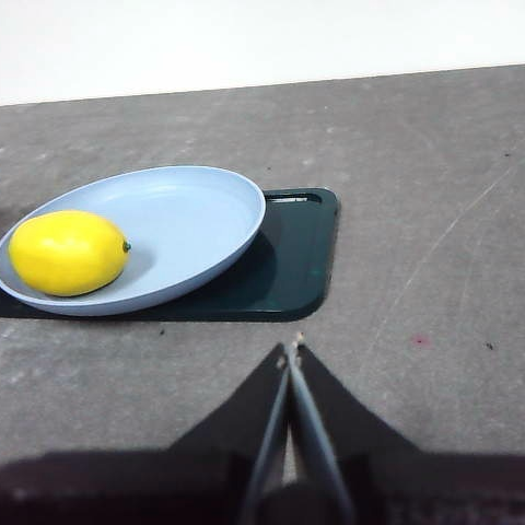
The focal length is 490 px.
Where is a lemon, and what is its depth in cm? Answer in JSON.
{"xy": [70, 252], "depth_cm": 31.1}
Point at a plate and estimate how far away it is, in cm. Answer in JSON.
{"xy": [189, 219], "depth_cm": 40.8}
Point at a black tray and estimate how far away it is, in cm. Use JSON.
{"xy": [277, 281], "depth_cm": 33.7}
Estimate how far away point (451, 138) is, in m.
0.505
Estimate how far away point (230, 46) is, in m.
0.718
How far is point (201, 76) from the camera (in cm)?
74.7
